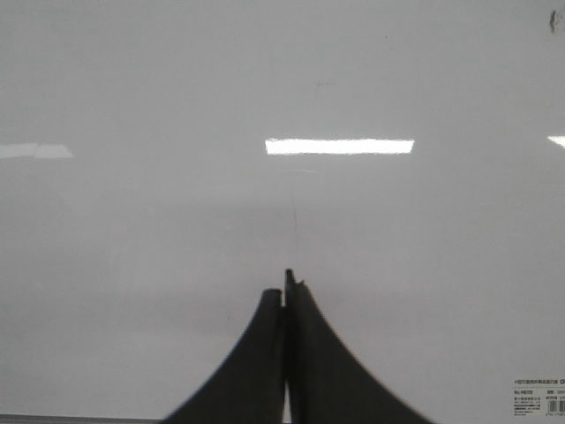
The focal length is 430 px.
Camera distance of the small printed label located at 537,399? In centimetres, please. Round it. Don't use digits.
thirty-one centimetres
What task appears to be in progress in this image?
No specific task is evident, as the dark pointed tool is merely positioned before a largely empty pale surface.
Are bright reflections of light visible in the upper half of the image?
Yes, they are visible.
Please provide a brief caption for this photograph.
Dark pointed tool facing a glossy pale surface
